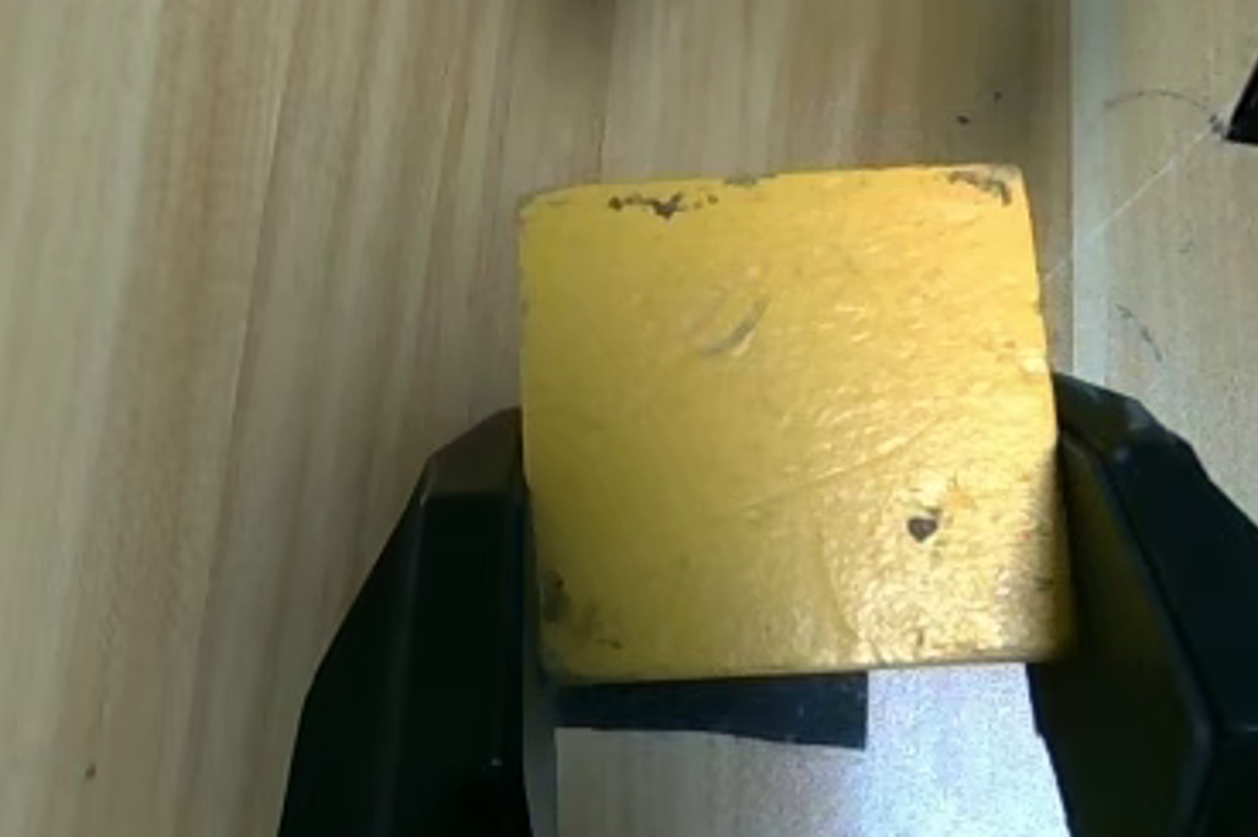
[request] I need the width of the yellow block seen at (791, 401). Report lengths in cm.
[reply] 4
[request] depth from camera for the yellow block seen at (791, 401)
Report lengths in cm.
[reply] 11
